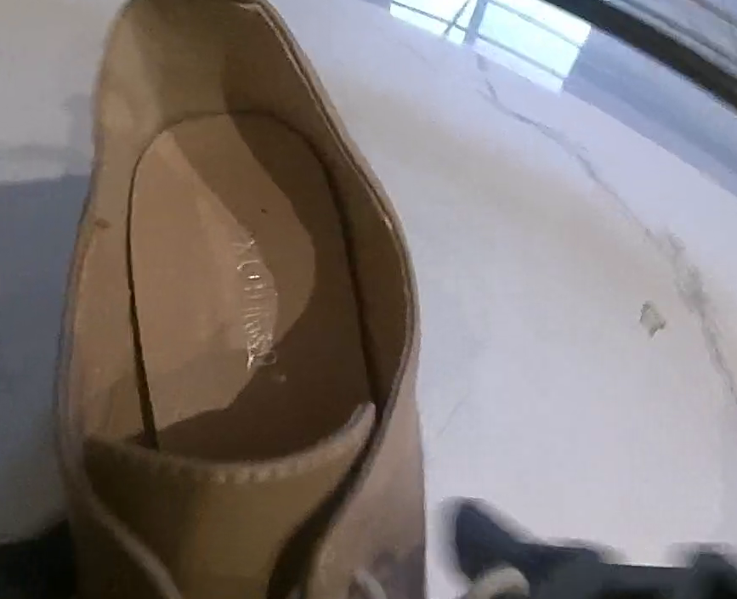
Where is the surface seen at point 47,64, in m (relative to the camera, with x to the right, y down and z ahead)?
(-0.147, -0.116, 0.259)

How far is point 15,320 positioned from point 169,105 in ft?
0.415

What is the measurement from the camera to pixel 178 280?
115 millimetres

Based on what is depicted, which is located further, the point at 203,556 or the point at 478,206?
the point at 478,206

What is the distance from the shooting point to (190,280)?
0.116 meters

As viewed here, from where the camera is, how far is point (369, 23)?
0.985 feet

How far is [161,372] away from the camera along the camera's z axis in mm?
110

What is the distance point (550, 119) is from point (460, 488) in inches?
7.16

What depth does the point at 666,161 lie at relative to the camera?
0.956 feet

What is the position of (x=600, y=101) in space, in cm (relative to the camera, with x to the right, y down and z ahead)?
(12.1, -10.3, 30.2)

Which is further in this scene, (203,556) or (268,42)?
(268,42)

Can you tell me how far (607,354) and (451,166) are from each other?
0.323 feet

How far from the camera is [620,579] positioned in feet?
0.259

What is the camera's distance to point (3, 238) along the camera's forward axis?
21.2 centimetres

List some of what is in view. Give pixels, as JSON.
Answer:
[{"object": "tan suede ankle boot", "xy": [242, 330]}]

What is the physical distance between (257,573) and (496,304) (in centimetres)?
17.0

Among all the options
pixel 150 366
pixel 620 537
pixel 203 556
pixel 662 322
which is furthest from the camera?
pixel 662 322

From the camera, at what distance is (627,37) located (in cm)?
26.0
